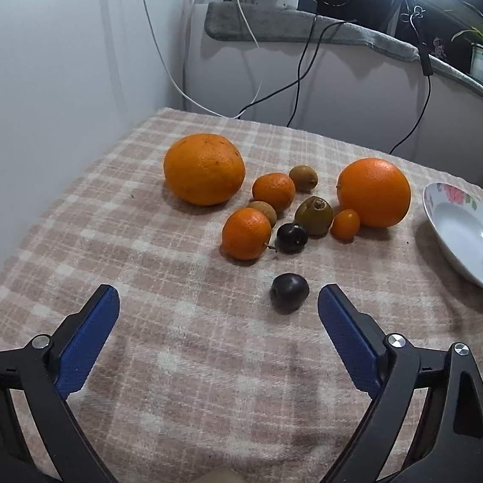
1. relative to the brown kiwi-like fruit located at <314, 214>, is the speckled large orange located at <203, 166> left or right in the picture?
left
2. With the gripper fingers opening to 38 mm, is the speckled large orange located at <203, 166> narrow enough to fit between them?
No.
